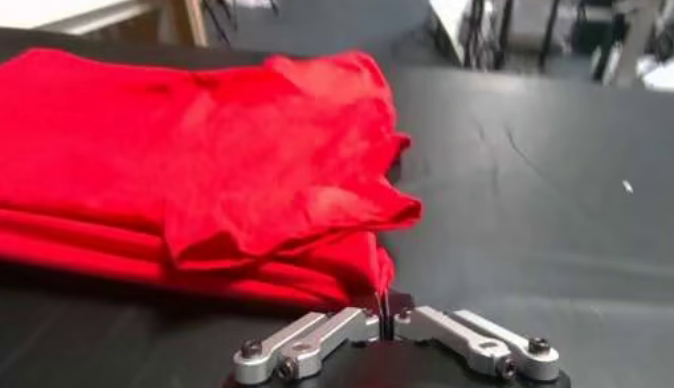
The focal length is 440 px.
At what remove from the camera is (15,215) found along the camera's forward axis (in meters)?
0.276

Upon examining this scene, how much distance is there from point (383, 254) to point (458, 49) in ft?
9.675

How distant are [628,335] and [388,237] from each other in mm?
151

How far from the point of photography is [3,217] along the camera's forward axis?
0.902 ft

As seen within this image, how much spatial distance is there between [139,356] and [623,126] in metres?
0.466

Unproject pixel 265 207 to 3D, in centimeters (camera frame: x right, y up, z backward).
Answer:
(-4.4, -0.8, -27.4)

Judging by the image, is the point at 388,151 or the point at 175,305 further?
the point at 388,151

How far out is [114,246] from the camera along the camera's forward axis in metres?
0.260

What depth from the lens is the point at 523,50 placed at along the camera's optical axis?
3.116 metres

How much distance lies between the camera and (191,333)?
241 millimetres

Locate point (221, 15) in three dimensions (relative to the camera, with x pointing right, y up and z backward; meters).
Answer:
(-1.025, 1.597, -3.951)

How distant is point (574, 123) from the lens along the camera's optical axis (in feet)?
1.413

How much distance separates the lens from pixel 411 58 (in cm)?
303.6

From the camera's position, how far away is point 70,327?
0.247 metres

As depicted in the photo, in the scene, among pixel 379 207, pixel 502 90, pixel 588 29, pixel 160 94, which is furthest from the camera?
pixel 588 29

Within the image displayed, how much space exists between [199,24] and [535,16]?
3.375 m

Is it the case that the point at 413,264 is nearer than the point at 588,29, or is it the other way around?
the point at 413,264

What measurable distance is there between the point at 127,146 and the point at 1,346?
6.65 inches

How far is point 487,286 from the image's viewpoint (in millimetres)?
260

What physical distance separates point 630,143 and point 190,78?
1.438ft

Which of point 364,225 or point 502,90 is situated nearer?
point 364,225

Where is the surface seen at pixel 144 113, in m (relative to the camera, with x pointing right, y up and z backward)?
(-0.175, 0.074, -0.407)

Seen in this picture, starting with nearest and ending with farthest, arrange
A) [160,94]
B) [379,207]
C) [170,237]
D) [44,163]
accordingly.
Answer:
1. [170,237]
2. [379,207]
3. [44,163]
4. [160,94]
